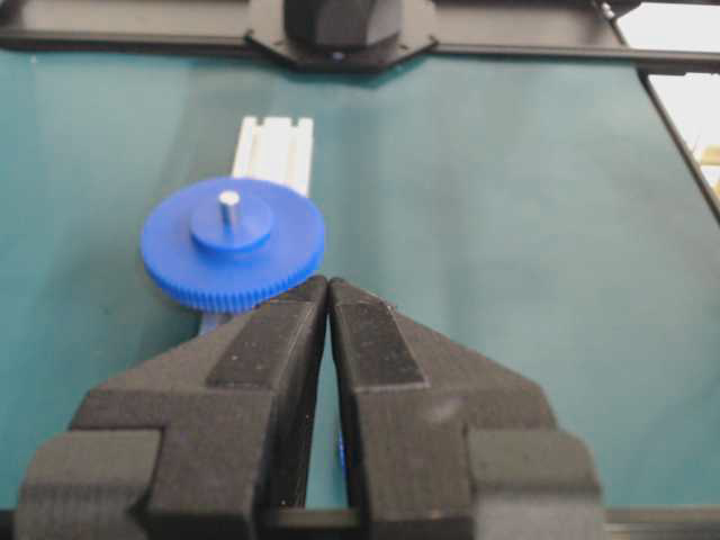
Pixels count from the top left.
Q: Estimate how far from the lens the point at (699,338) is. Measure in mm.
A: 507 mm
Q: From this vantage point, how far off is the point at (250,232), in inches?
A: 17.8 in
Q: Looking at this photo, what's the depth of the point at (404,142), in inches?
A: 28.0 in
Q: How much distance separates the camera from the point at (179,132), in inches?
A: 28.0 in
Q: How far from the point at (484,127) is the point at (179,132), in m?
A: 0.310 m
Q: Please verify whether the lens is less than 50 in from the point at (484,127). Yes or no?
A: Yes
